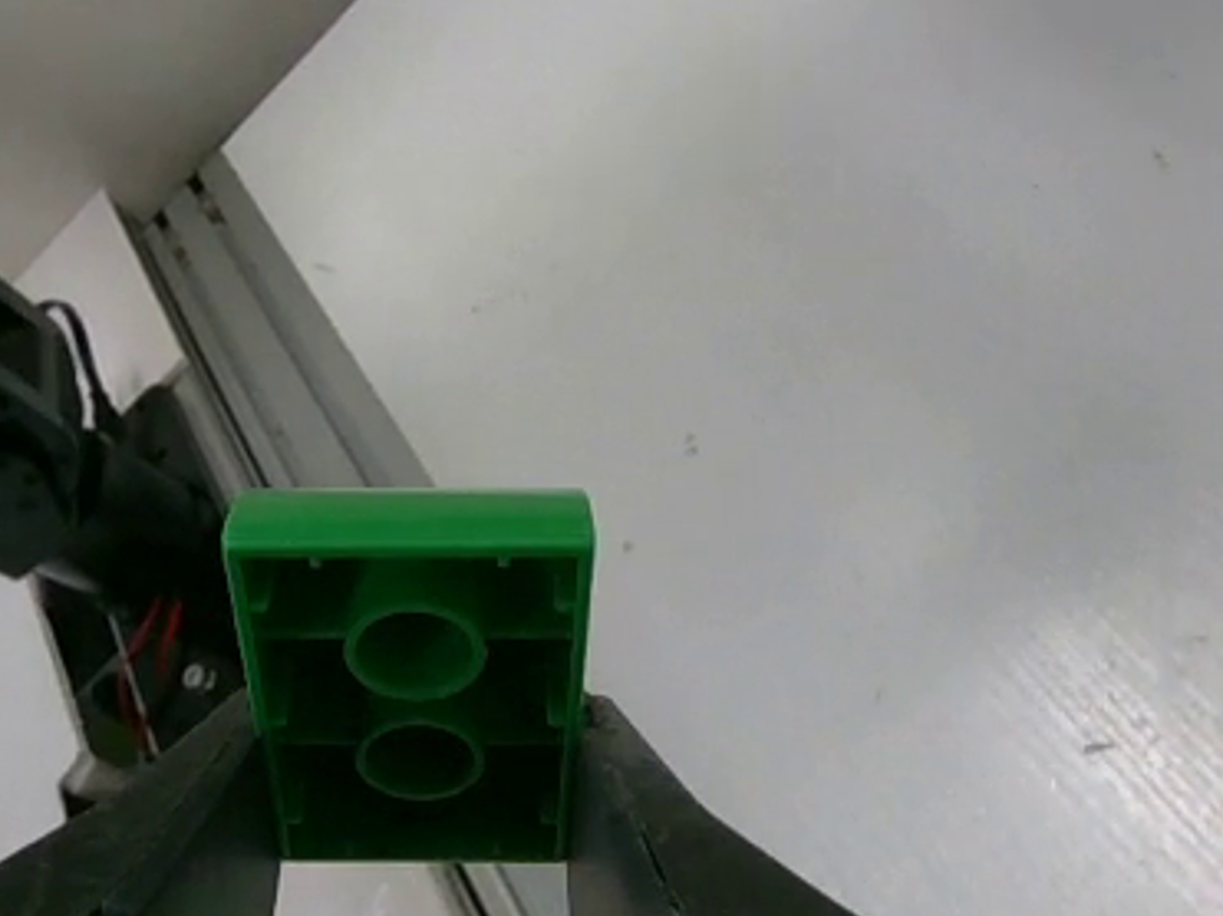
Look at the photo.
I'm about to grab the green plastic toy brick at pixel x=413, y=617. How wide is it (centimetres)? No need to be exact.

3 cm

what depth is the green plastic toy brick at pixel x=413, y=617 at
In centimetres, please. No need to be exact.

13 cm

